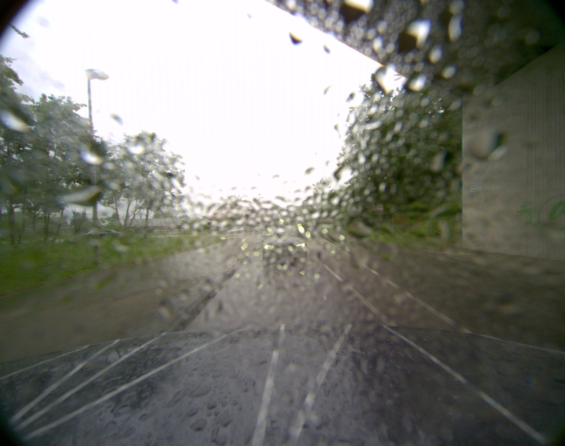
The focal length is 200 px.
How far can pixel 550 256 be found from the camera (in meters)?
6.13

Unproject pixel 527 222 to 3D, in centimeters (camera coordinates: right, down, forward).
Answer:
(826, -10, 673)

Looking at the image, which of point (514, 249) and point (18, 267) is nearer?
point (18, 267)

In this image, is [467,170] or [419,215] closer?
[467,170]

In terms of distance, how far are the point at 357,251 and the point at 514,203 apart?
6101 mm

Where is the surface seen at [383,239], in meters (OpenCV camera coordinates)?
(7.13, 1.02, 14.10)

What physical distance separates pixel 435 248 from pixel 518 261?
280 cm

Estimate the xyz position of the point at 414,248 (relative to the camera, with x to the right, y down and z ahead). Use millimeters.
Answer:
(6618, 1156, 10013)

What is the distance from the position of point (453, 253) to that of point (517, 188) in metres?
3.19

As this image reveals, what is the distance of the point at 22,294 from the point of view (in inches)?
178

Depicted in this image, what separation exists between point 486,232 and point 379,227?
1253 centimetres

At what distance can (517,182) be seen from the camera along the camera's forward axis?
7007 millimetres

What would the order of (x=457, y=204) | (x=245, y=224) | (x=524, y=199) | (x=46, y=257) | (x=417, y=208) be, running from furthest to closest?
(x=245, y=224)
(x=417, y=208)
(x=457, y=204)
(x=46, y=257)
(x=524, y=199)

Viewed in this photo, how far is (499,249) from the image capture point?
7666mm

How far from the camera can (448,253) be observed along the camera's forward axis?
8.70m

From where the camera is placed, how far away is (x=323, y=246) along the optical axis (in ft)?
44.5

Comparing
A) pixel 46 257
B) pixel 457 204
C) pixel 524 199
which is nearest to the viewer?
pixel 524 199

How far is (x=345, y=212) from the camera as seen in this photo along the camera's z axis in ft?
94.1

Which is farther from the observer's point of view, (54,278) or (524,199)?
(524,199)

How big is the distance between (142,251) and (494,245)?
15.3 m

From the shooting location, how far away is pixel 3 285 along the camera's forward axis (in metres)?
4.98

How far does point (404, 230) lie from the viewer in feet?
56.0

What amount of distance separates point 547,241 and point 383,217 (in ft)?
54.0
